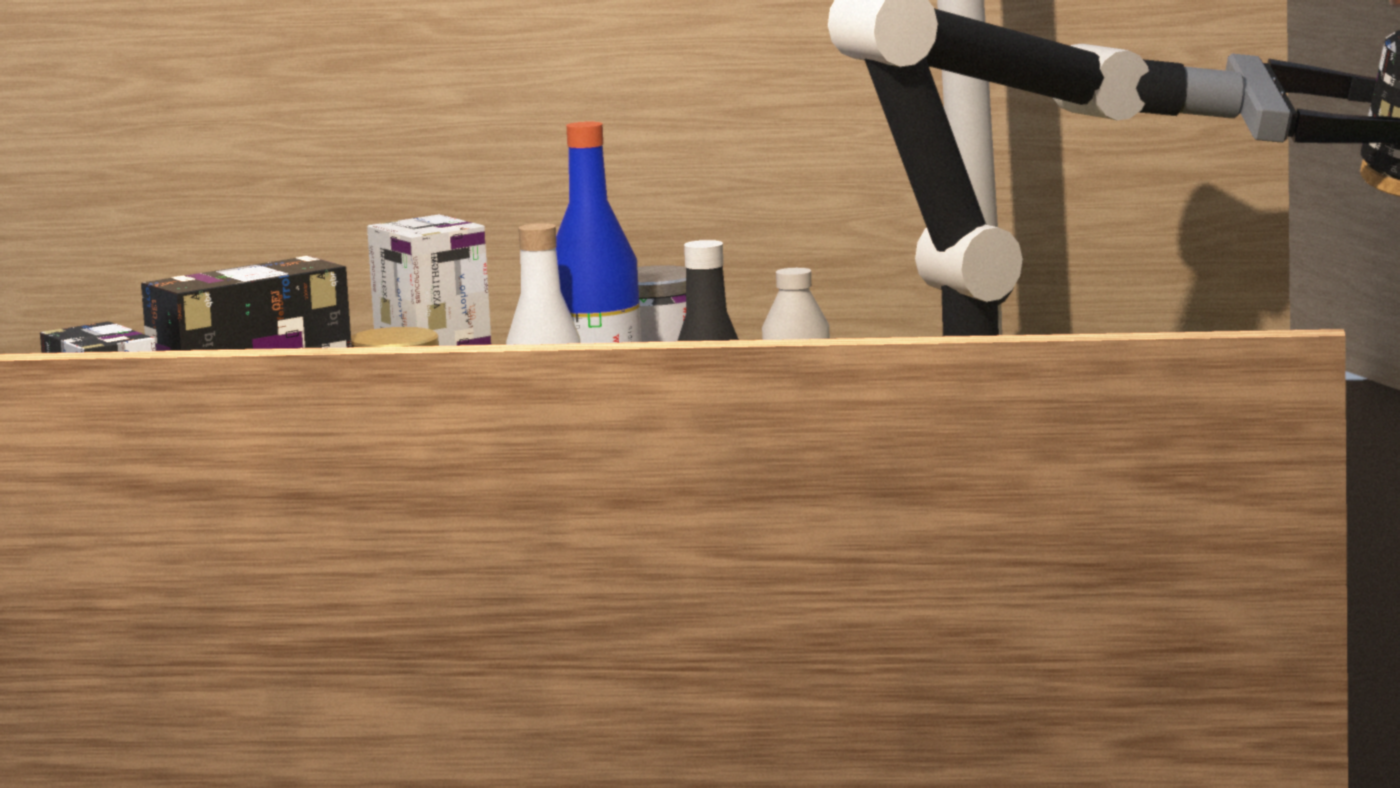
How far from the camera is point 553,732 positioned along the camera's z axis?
98.27 inches

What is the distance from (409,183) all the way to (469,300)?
0.435 meters

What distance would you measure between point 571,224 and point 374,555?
604 mm

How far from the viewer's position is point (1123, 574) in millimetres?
2423

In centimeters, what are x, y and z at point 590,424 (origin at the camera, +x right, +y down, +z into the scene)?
(-7.3, 2.0, 244.4)

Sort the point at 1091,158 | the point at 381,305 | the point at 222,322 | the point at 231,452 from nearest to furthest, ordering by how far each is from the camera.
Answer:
the point at 231,452, the point at 222,322, the point at 381,305, the point at 1091,158

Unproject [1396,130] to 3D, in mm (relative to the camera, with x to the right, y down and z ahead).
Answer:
(597, -226, 3143)

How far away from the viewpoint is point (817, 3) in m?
3.440

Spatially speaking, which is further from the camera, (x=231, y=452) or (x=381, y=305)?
(x=381, y=305)

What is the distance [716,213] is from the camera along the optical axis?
11.474 feet

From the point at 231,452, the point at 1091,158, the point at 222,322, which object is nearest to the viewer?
the point at 231,452

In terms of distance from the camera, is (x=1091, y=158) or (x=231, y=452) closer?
(x=231, y=452)

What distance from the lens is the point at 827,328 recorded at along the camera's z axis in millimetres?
3119

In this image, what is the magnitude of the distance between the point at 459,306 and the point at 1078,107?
55.9 cm

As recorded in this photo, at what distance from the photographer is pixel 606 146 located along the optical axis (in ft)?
11.468

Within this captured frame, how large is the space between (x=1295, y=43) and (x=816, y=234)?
4.258m

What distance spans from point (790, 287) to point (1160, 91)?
36.3cm

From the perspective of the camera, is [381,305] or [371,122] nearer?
[381,305]

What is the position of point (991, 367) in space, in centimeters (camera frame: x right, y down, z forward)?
(19.1, -1.7, 240.2)

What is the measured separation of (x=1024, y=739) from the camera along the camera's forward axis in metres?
2.457

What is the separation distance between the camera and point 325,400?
8.078 feet

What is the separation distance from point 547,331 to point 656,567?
0.530 meters

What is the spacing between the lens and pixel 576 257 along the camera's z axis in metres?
3.013
